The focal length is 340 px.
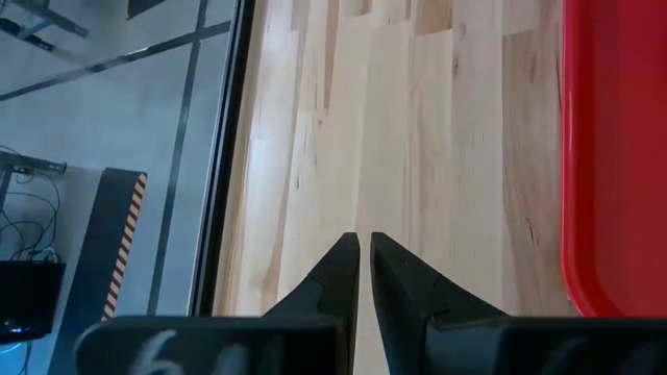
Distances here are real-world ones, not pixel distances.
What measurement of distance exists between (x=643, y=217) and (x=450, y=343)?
273 mm

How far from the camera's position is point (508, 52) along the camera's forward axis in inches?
12.00

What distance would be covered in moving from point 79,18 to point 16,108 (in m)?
1.157

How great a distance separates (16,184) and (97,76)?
1212 millimetres

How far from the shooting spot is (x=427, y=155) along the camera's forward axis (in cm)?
32.2

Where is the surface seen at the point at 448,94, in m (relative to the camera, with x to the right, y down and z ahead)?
(0.108, -0.093, 0.324)

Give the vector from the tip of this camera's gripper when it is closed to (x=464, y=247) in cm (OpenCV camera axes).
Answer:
(10.0, 3.0, 18.0)

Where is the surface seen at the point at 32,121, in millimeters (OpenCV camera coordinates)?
(-2825, -646, 3112)

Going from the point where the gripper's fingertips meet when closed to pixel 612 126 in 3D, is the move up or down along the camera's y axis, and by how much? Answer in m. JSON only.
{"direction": "up", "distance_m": 0.068}

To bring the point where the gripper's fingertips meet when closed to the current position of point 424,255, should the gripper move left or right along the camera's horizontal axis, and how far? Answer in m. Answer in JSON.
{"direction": "right", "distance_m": 0.070}

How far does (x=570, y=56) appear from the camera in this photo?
262 millimetres

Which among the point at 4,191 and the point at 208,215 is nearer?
the point at 208,215

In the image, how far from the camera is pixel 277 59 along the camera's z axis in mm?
442

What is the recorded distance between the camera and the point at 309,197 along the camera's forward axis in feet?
1.236

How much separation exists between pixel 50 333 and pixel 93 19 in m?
2.626

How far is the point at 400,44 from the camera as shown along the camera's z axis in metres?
0.360

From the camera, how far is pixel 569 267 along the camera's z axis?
236mm

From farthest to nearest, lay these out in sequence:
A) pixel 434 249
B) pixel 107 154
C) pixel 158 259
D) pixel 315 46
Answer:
pixel 107 154, pixel 158 259, pixel 315 46, pixel 434 249

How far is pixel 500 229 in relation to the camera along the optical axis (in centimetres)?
27.9

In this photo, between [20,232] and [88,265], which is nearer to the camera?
[88,265]

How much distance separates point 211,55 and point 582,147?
2.176 m

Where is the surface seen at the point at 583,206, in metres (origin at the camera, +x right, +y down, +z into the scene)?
(0.182, 0.012, 0.246)

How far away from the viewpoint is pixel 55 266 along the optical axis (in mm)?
2320

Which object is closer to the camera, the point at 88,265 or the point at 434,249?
the point at 434,249

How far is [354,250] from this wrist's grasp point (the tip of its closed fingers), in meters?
0.019

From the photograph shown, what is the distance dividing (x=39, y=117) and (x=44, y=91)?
273 mm

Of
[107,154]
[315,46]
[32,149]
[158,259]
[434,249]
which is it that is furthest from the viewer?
[32,149]
